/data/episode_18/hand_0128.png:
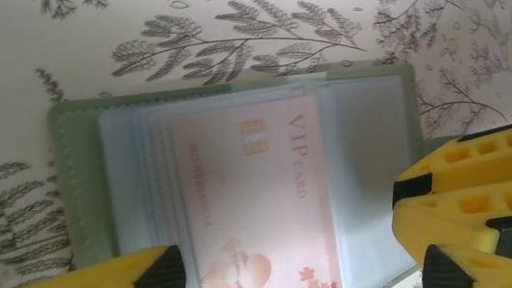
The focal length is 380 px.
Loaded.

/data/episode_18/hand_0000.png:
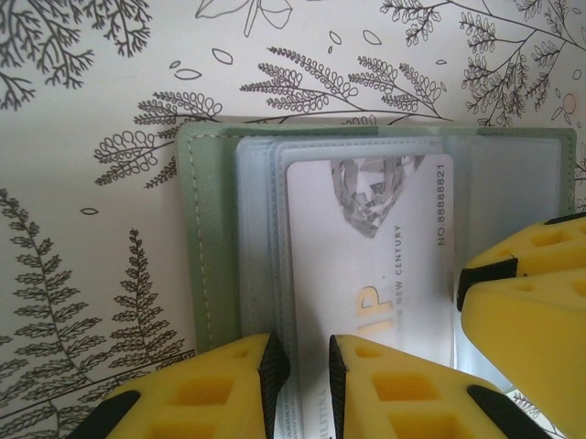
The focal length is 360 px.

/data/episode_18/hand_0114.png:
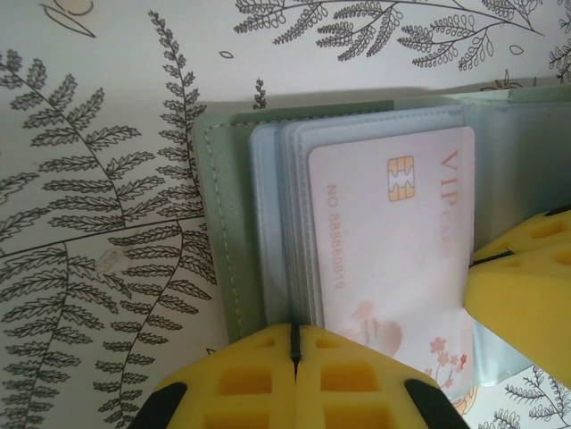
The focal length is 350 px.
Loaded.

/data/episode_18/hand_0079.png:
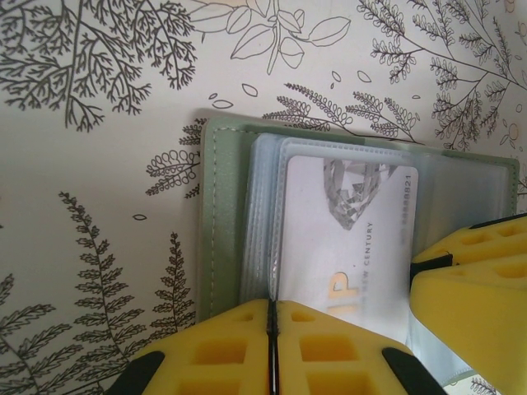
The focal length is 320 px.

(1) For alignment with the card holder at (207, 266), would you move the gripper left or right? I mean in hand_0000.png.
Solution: left
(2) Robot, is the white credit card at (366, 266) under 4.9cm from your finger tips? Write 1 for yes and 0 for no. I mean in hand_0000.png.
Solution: 1
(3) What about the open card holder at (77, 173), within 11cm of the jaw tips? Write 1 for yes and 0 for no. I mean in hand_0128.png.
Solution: 1
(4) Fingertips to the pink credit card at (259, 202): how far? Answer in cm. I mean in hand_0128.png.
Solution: 4.3cm
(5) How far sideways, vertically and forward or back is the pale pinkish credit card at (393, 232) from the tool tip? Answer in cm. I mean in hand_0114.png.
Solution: right 2.6cm; up 2.7cm; forward 1.3cm
